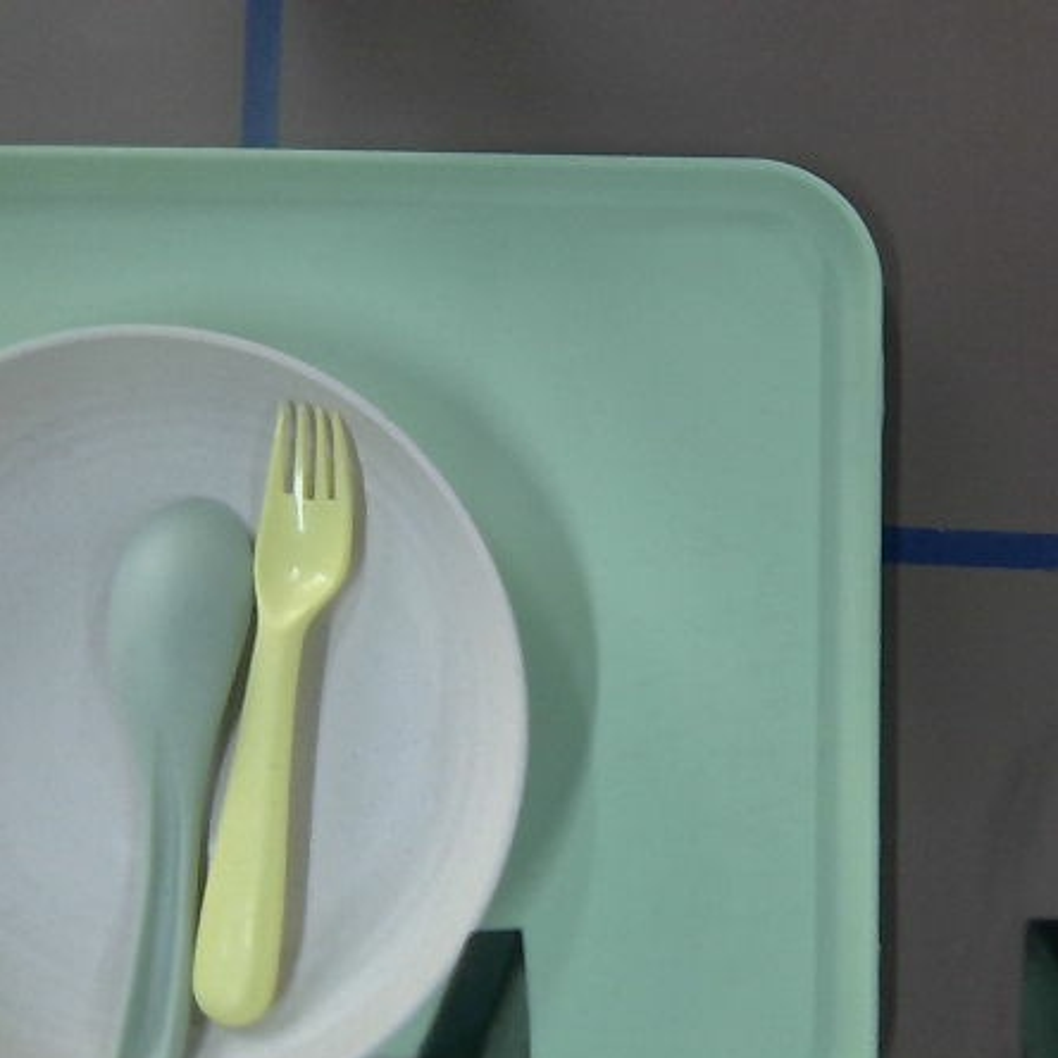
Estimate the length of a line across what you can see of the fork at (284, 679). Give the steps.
Real size ≈ 16.1 cm
Edge pixels: (232, 1026), (325, 411)
Apparent size = √((325 - 232)² + (1026 - 411)²) = 622 px
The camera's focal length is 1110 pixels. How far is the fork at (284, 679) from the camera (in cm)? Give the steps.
Depth = focal length × real size / apparent size = 1110 × 16.1 / 622 = 28.7 cm
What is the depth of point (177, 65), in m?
0.31
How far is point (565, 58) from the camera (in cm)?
30.9
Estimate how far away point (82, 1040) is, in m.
0.29
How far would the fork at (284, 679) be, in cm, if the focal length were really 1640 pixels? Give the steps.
Depth = focal length × real size / apparent size = 1640 × 16.1 / 622 = 42.5 cm
